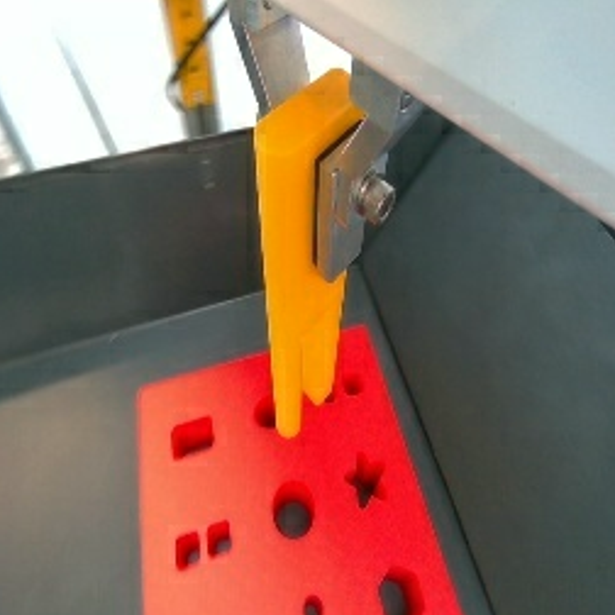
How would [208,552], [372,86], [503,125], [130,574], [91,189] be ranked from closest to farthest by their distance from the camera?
[503,125] → [372,86] → [208,552] → [130,574] → [91,189]

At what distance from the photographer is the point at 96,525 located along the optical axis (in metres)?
0.343

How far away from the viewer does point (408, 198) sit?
0.462 meters

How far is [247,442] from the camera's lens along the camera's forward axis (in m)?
0.336

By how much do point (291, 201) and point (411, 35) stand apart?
58mm

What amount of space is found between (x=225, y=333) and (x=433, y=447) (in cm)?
24.5

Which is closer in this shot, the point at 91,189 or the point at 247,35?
the point at 247,35

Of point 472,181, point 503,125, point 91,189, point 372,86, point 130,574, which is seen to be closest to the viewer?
point 503,125

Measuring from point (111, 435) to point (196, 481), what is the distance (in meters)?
0.125

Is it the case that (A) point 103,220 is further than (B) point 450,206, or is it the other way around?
(B) point 450,206

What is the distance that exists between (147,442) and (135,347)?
0.413 feet

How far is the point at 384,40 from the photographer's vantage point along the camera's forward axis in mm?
74

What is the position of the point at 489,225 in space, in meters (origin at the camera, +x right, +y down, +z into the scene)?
(0.183, -0.062, 0.388)

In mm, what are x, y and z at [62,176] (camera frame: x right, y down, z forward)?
(-224, -90, 339)

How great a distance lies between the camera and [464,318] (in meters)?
0.389

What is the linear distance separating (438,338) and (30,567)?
417mm

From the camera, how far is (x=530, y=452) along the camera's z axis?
1.076 feet

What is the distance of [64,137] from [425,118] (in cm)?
38.2

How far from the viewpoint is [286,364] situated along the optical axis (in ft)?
0.596

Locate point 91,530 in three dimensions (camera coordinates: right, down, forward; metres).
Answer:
(-0.198, 0.154, 0.341)

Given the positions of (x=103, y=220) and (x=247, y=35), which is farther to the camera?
(x=103, y=220)

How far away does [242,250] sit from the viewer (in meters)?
0.440

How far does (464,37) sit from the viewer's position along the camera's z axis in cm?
6.5
